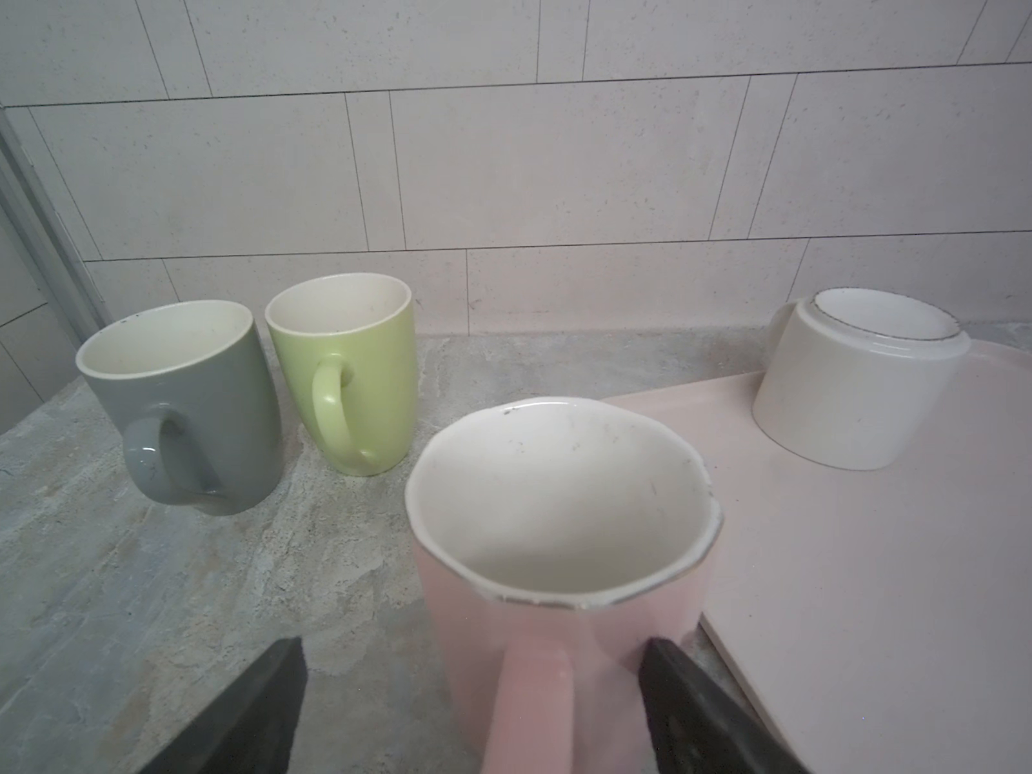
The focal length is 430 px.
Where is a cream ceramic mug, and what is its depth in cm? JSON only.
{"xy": [867, 350], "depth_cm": 23.8}
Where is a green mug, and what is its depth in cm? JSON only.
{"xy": [334, 347], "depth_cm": 21.4}
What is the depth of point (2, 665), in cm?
19.7
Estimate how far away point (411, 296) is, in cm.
24.6
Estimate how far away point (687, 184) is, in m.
0.396
